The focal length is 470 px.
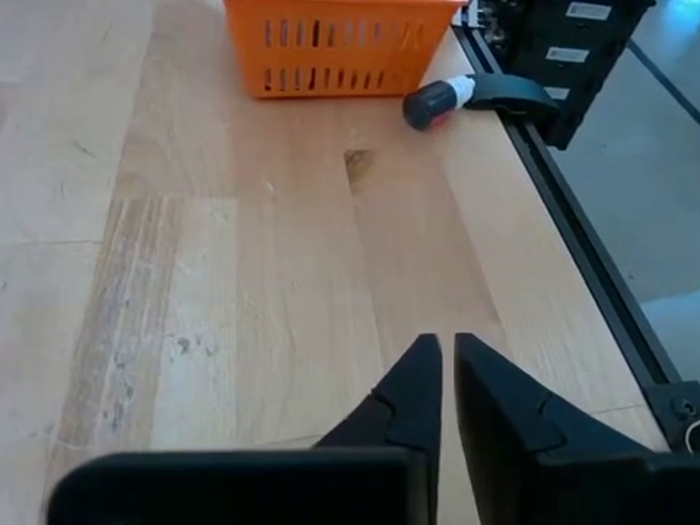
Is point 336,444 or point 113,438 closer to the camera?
point 336,444

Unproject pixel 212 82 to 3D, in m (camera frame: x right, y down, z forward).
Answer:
(-0.070, -0.092, 0.250)

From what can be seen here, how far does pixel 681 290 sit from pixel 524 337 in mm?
1449

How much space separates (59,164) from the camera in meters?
0.202

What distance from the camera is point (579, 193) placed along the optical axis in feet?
5.033

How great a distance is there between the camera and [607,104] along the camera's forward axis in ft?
6.324

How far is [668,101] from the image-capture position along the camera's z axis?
2.014 meters

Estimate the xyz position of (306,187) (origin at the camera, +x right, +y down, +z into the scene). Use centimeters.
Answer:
(-1.8, -3.3, 20.8)

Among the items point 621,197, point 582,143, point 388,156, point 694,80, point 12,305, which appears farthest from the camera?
point 694,80

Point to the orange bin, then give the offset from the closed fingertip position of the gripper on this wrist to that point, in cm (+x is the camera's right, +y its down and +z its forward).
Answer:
(337, 43), offset (-2.7, -12.1, 11.1)

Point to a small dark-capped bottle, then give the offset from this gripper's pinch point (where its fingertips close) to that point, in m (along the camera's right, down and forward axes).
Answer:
(436, 101), offset (0.022, -0.101, 0.128)

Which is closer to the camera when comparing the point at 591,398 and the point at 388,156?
the point at 591,398

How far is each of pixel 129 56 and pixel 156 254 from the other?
13.7 cm

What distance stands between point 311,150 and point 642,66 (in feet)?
8.616

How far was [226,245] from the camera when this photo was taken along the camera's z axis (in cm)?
18.4

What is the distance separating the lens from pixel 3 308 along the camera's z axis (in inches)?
6.28

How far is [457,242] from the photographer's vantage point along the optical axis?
0.196 meters

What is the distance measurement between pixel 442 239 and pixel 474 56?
0.556 ft

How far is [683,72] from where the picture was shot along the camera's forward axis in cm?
221.6
